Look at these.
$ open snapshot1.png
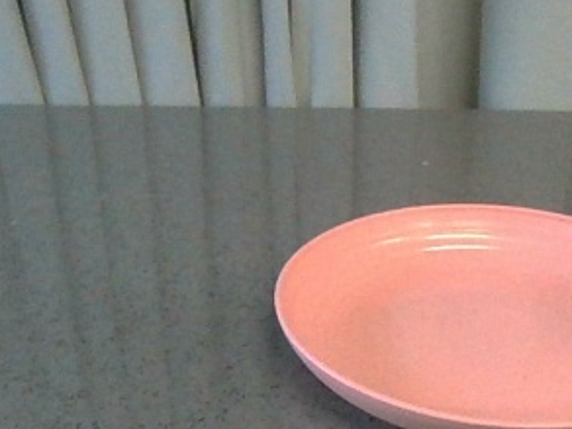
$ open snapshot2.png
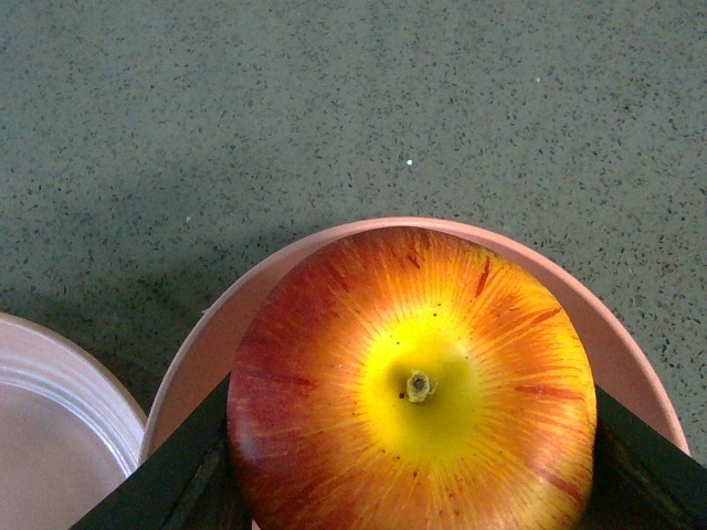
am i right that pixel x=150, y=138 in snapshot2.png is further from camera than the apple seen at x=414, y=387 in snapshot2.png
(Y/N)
Y
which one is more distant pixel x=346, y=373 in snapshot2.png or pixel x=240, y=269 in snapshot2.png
pixel x=240, y=269 in snapshot2.png
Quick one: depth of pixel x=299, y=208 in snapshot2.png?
19.7 cm, roughly.
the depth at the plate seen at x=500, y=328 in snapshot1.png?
Looks like 35.2 cm.
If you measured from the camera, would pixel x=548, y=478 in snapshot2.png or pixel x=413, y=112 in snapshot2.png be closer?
That would be pixel x=548, y=478 in snapshot2.png.
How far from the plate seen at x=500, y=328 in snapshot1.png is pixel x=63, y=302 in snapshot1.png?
It's about 22.0 cm.
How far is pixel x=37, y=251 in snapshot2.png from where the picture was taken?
Estimated at 18.5 cm.
